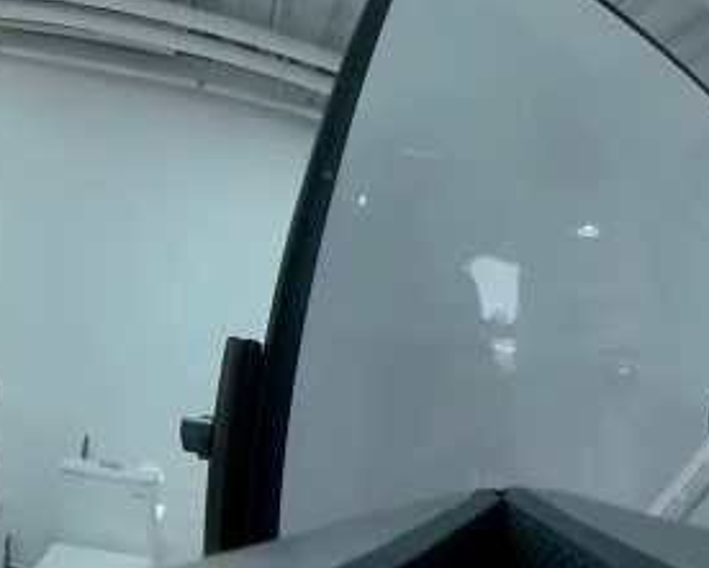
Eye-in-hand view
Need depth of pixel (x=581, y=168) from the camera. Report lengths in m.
0.33m from the camera.
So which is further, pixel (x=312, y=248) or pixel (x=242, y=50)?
Pixel (x=242, y=50), it's more distant.
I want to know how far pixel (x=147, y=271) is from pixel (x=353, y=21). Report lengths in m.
They're about 1.61m apart.
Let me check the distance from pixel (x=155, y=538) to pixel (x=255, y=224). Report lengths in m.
~1.57m
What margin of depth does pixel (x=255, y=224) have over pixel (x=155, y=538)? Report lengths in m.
Pixel (x=255, y=224) sits 0.56m further back.
